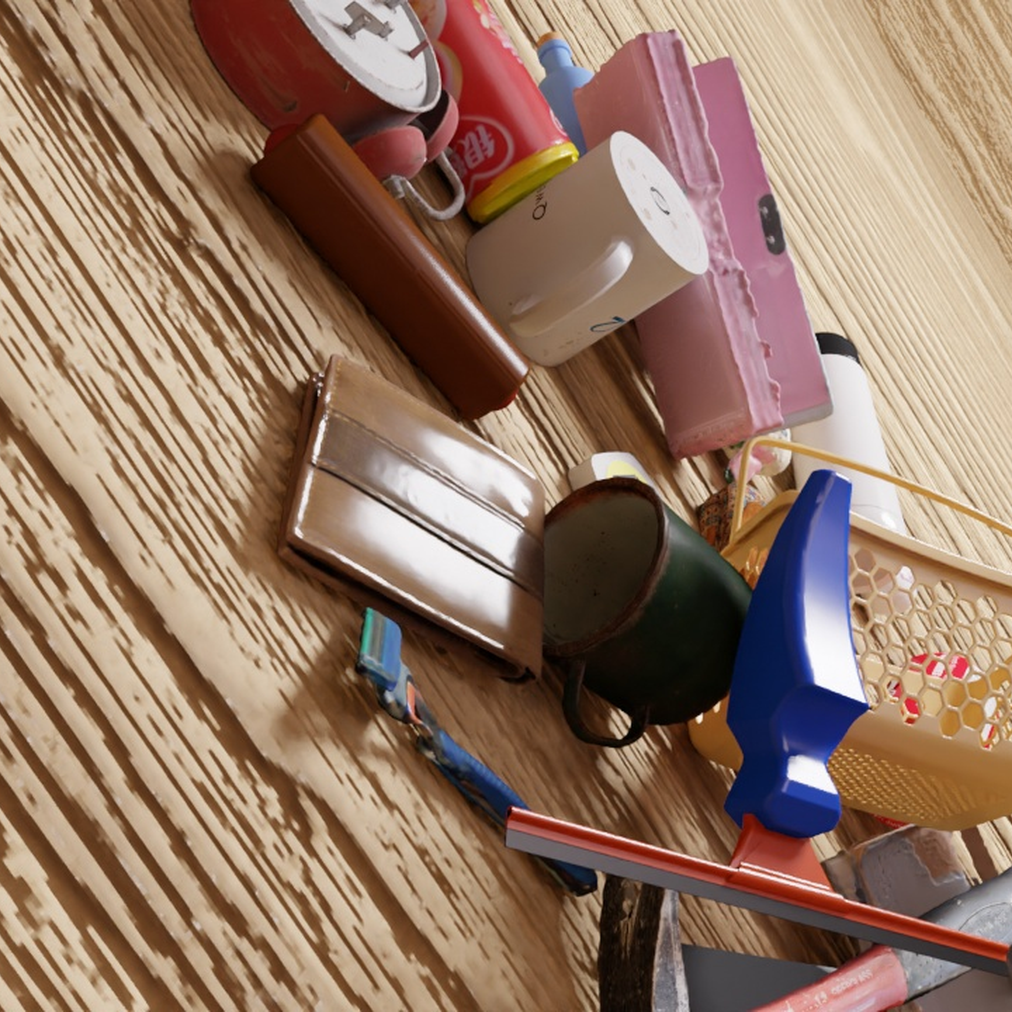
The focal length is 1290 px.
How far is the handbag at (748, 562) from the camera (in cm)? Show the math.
Edge pixels: (761, 504), (709, 760)
Physical span ~ 14.6 cm
Span in pixels = sqrt((761 - 709)**2 + (760 - 504)**2) = 261 px
Distance from the camera = focal length * physical span / span in pixels = 1290 * 14.6 / 261 = 72.2 cm
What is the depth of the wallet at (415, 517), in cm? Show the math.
Edge pixels: (332, 357), (533, 676)
Physical span ~ 14.8 cm
Span in pixels = sqrt((533 - 332)**2 + (676 - 357)**2) = 377 px
Distance from the camera = focal length * physical span / span in pixels = 1290 * 14.8 / 377 = 50.6 cm
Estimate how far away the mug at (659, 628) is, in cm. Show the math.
Edge pixels: (621, 476), (621, 747)
Physical span ~ 11.6 cm
Span in pixels = 747 - 476 = 271 px
Distance from the camera = focal length * physical span / span in pixels = 1290 * 11.6 / 271 = 55.2 cm
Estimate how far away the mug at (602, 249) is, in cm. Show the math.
Edge pixels: (493, 320), (680, 186)
Physical span ~ 11.7 cm
Span in pixels = sqrt((680 - 493)**2 + (320 - 186)**2) = 230 px
Distance from the camera = focal length * physical span / span in pixels = 1290 * 11.7 / 230 = 65.6 cm
